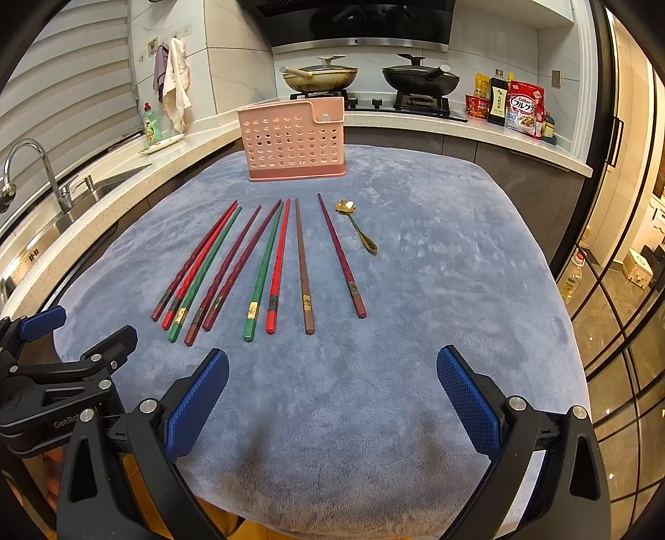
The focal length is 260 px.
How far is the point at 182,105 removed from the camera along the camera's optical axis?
690 millimetres

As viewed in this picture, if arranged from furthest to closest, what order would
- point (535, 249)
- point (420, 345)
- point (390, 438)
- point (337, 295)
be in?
1. point (535, 249)
2. point (337, 295)
3. point (420, 345)
4. point (390, 438)

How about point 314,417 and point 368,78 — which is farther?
point 368,78

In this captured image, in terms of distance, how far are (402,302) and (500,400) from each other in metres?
0.164

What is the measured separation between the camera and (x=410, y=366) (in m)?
0.185

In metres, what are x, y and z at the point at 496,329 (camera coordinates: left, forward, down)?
(-0.149, 0.200, 0.046)

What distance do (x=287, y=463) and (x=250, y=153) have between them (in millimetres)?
466

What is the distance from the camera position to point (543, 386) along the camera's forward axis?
0.154m

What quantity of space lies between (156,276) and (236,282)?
0.123m

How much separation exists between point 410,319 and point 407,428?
0.096 meters

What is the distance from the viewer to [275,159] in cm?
42.0

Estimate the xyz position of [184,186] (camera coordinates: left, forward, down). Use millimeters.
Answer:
(343, 490, -213)

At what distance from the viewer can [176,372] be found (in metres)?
0.182

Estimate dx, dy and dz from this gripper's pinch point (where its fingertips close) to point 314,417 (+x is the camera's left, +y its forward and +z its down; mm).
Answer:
(15, 31, 59)

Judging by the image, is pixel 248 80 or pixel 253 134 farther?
pixel 248 80

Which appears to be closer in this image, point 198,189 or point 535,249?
point 535,249

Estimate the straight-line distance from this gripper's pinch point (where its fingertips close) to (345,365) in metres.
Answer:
0.068

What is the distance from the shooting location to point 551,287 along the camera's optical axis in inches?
9.02

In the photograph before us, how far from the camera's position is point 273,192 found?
410 mm

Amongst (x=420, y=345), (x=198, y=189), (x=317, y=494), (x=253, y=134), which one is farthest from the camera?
(x=198, y=189)

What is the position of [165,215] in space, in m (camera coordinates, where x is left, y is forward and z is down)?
(0.308, 0.387, -0.117)

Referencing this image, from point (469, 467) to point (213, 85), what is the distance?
3.799 feet

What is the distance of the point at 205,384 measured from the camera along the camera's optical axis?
0.086 m

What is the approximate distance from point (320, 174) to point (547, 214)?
0.915 m

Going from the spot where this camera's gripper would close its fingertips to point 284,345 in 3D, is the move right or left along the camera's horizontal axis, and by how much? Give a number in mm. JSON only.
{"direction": "left", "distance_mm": 42}

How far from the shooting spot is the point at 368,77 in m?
1.016

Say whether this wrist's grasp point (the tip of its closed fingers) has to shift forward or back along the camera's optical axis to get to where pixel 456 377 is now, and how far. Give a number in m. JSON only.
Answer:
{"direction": "back", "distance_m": 0.038}
